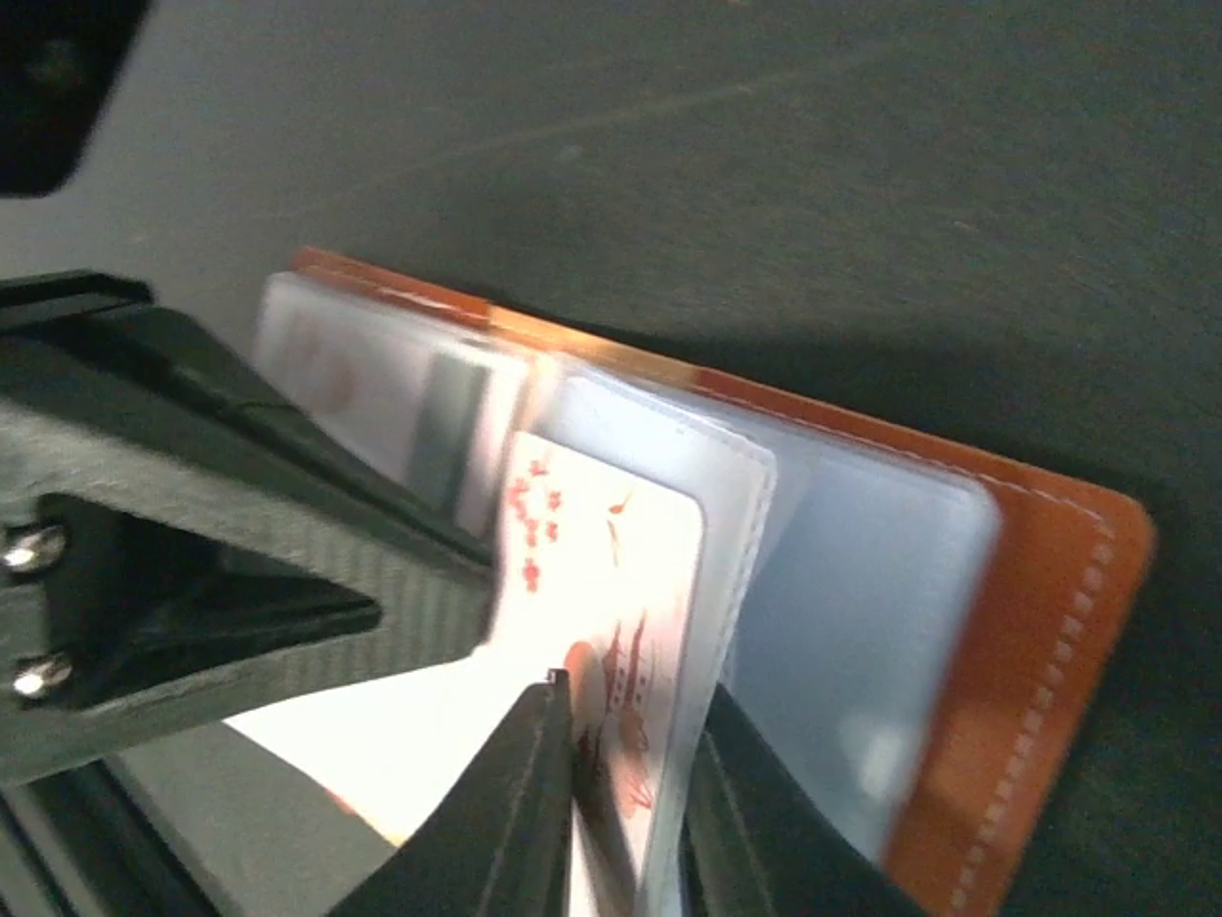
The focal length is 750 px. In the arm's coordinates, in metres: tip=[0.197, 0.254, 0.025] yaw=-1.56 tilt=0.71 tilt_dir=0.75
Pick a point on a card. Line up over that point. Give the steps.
Card: pixel (600, 545)
Spot straight below the gripper: (625, 721)
Error right in the picture ~ -0.009 m
Error up in the picture ~ 0.021 m
Picture right, in the arm's axes = (cos(yaw), sin(yaw)) = (cos(-1.56), sin(-1.56)) = (0.011, -1.000)
Picture up, in the arm's axes = (-sin(yaw), cos(yaw)) = (1.000, 0.011)
Move = error right * picture right + error up * picture up = -0.009 * (0.011, -1.000) + 0.021 * (1.000, 0.011) = (0.021, 0.009) m
New position = tip + move = (0.197, 0.254) + (0.021, 0.009) = (0.218, 0.263) m
Length of the move = sqrt(0.021**2 + 0.009**2) = 0.023 m
Already lined up (within 0.02 m)? 0.023 >= 0.02, so no
